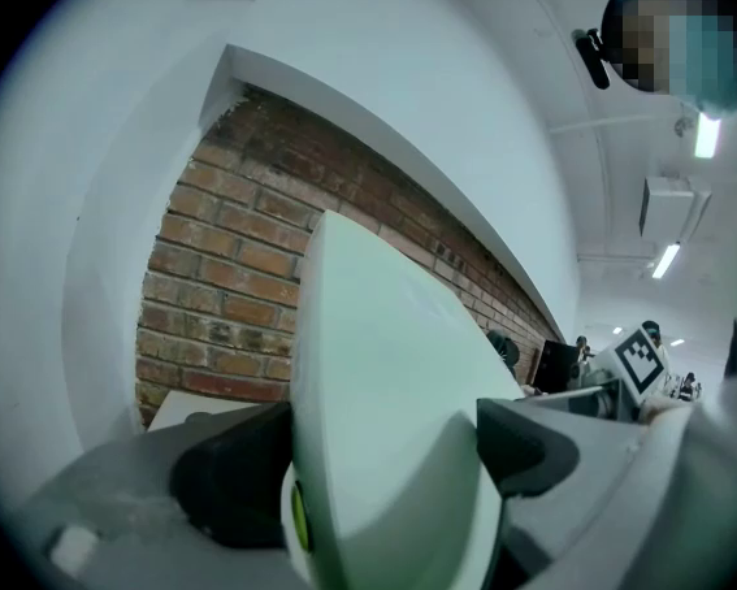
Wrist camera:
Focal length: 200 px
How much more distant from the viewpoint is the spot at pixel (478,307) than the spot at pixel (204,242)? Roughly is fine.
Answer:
47 cm
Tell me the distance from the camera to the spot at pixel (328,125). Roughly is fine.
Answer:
41 cm
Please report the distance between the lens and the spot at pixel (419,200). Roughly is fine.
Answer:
57 cm
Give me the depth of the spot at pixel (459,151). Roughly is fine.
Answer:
44 cm
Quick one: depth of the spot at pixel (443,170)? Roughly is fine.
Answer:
42 cm
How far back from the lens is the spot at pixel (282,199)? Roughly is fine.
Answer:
39 cm
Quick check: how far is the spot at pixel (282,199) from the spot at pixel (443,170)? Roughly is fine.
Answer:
38 cm
